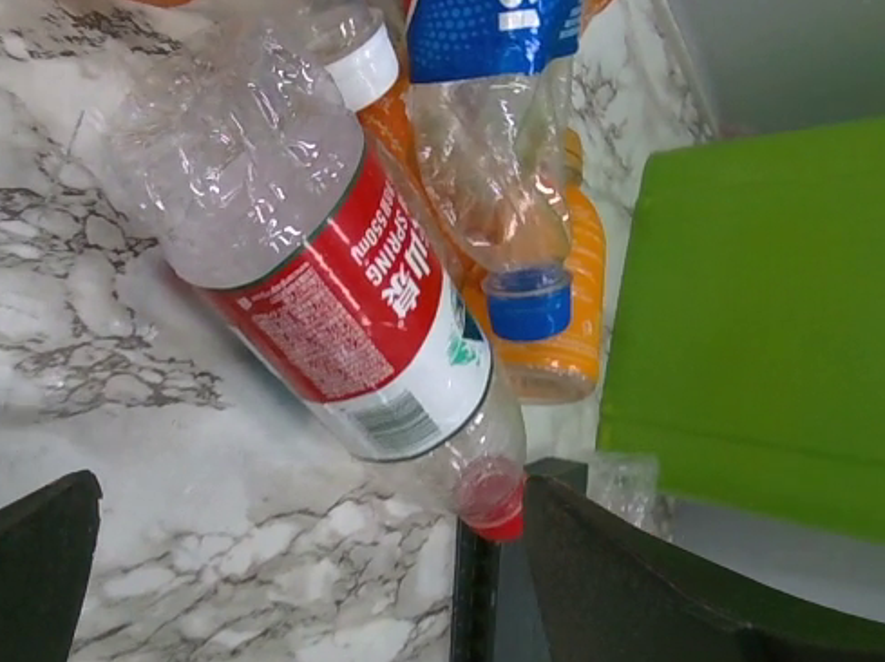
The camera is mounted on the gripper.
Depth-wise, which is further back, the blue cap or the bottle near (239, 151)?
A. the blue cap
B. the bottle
A
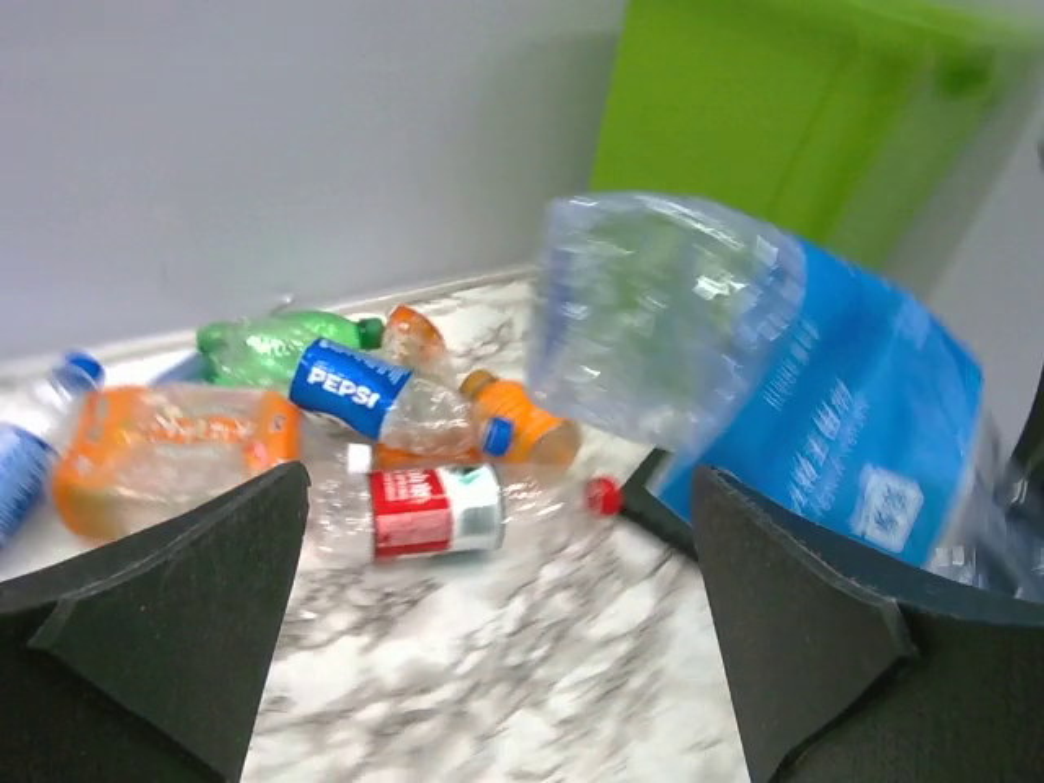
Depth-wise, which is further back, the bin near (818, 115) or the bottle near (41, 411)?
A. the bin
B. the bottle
B
